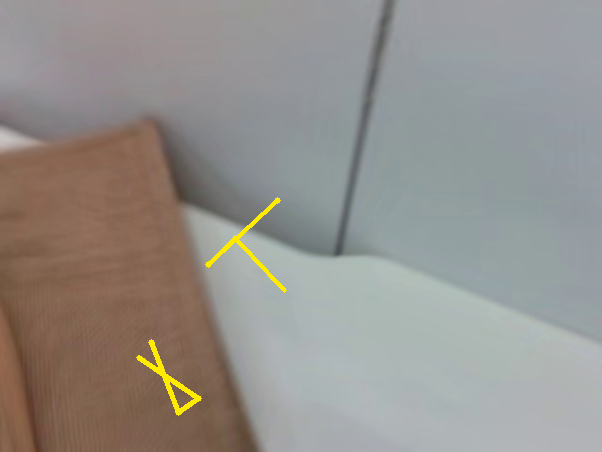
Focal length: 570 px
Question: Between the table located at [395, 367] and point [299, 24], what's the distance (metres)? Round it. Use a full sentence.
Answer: The Euclidean distance from the table located at [395, 367] to point [299, 24] measures 0.23 meters.

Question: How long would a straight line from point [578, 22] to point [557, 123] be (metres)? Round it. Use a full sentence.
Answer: distance from point [578, 22] to point [557, 123] is roughly 0.06 meters

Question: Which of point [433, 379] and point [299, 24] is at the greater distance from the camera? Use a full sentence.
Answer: Of point [433, 379] and point [299, 24], the one with the larger depth is point [433, 379].

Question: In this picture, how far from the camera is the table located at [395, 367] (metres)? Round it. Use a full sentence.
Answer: The table located at [395, 367] has a depth from the camera of 0.39 meters.

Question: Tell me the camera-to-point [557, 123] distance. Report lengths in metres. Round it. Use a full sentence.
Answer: The distance between the lens and point [557, 123] is 0.30 meters.

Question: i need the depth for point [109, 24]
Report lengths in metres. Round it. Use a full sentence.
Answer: Looking through the camera, point [109, 24] is about 0.41 meters away.

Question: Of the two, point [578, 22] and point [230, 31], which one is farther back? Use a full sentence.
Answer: Seen from the camera, of point [578, 22] and point [230, 31] the further one is point [230, 31].

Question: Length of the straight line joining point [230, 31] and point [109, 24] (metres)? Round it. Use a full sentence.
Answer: From point [230, 31] to point [109, 24] it is 0.11 meters.

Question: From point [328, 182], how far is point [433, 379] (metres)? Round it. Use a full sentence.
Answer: The Euclidean distance from point [328, 182] to point [433, 379] measures 0.15 meters.

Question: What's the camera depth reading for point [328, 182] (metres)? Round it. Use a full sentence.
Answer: The z-distance from the camera to point [328, 182] is 0.41 meters.

